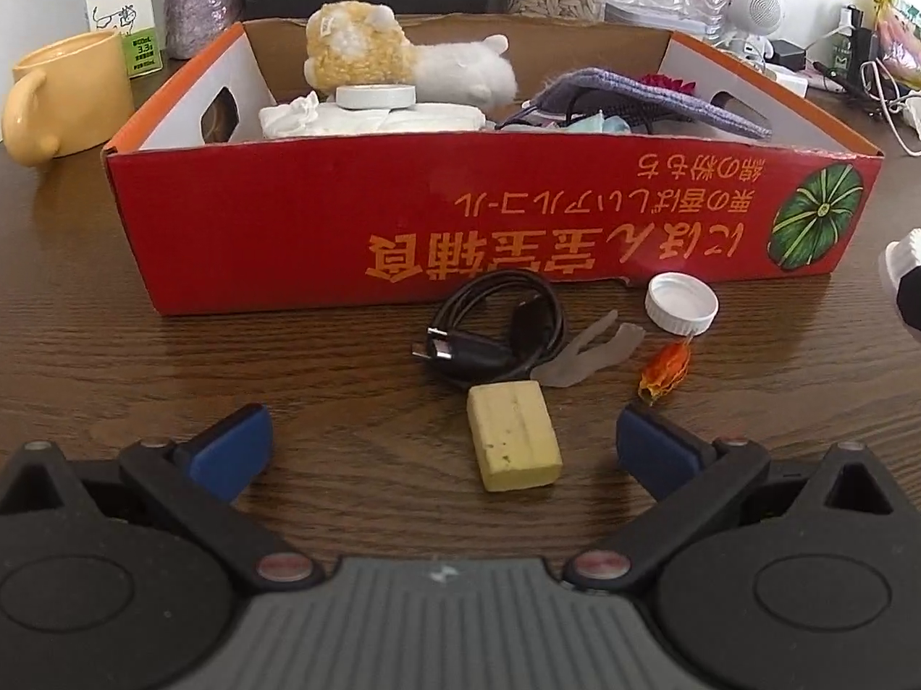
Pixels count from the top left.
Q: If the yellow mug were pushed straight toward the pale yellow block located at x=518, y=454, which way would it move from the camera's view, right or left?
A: right
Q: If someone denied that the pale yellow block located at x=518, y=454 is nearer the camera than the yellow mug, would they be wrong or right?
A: wrong
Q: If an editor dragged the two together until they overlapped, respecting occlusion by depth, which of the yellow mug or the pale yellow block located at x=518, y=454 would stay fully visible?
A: the pale yellow block
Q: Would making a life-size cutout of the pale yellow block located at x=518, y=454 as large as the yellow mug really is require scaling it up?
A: yes
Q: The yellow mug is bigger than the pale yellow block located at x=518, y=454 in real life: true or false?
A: true
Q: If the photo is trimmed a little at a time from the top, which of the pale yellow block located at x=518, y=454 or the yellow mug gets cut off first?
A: the yellow mug
